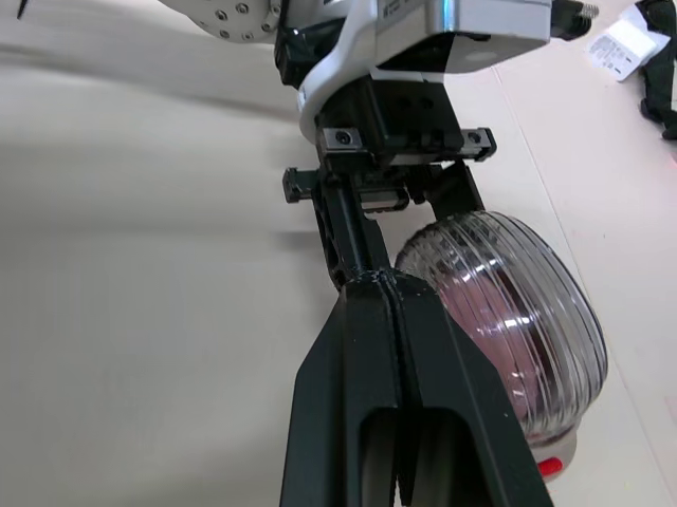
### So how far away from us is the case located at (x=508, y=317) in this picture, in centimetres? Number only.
11.0

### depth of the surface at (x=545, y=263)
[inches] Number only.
4.7

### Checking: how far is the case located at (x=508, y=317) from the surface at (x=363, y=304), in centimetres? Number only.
5.4

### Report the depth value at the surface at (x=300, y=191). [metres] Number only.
0.156

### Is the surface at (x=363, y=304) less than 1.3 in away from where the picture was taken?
No

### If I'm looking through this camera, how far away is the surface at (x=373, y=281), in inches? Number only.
3.4

